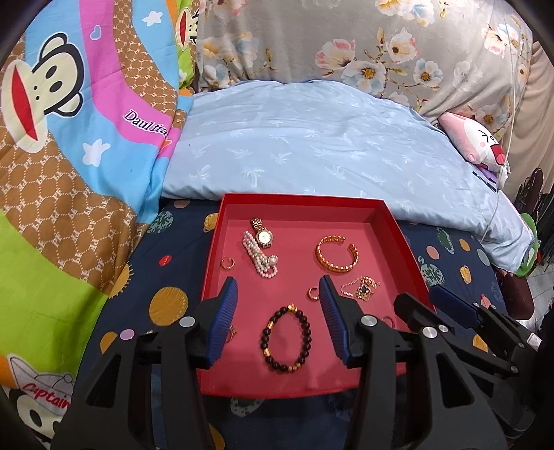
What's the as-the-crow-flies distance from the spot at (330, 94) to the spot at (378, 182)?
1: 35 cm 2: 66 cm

2

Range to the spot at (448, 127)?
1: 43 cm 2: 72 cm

2

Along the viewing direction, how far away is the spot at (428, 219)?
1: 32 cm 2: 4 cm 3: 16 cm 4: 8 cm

1

